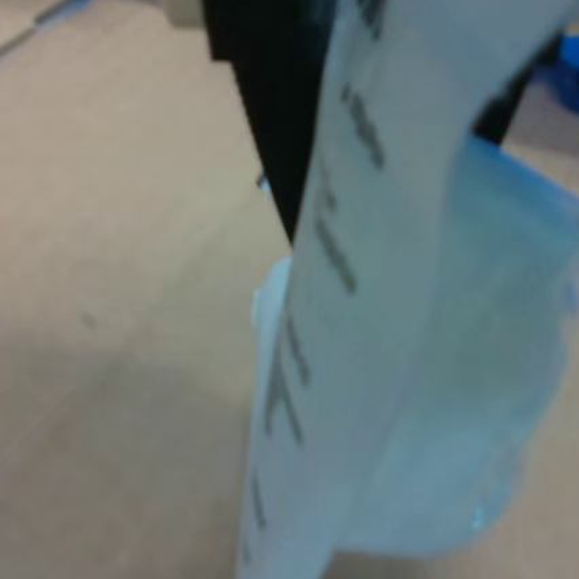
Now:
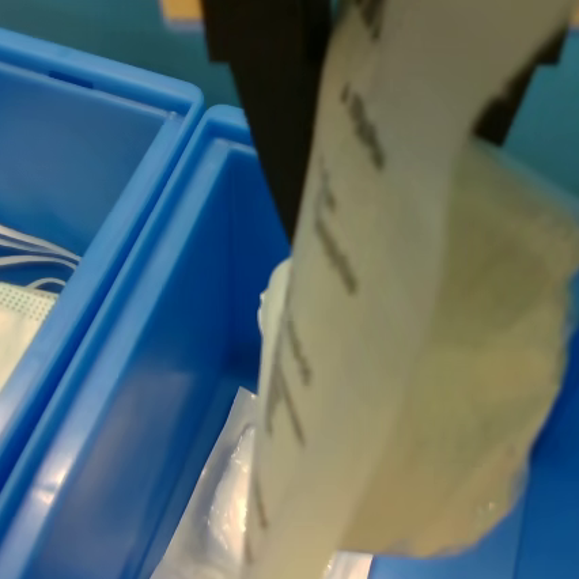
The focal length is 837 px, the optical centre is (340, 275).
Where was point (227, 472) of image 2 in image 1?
out of view
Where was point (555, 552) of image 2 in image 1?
out of view
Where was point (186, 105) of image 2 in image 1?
out of view
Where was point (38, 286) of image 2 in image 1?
out of view
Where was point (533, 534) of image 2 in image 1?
out of view
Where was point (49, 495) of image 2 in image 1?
out of view
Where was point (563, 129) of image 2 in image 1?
out of view
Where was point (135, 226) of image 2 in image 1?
out of view
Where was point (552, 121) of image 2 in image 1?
out of view
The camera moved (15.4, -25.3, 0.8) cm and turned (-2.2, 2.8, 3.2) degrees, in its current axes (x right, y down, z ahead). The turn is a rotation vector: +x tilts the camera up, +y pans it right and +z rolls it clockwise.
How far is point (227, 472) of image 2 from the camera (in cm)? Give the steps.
Match in image 1: out of view, so can't triangulate
Depth ≈ 29.1 cm
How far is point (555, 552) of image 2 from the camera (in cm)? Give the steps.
Match in image 1: out of view, so can't triangulate
Depth ≈ 26.3 cm
